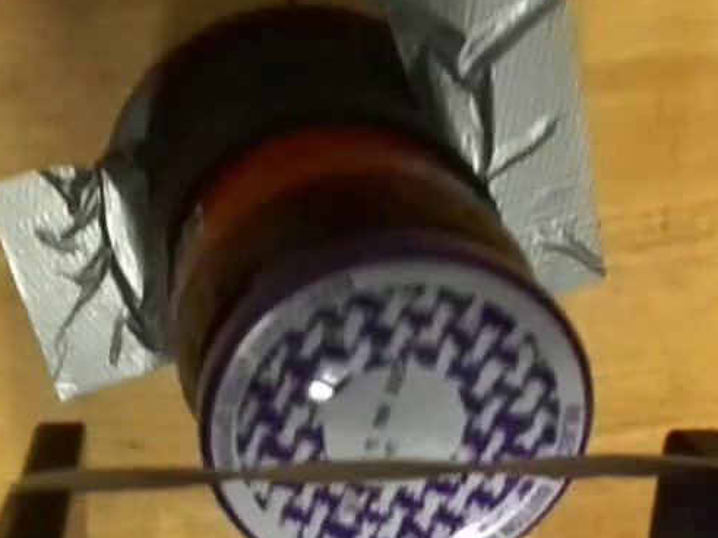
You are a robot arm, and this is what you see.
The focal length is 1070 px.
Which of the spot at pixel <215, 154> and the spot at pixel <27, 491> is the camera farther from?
spot at pixel <215, 154>
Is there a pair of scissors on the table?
No, no scissors in view.
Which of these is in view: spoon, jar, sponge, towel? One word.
Jar
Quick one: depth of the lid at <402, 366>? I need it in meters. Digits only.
0.174
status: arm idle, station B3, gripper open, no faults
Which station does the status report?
Station B3
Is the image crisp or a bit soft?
A bit soft and blurry.
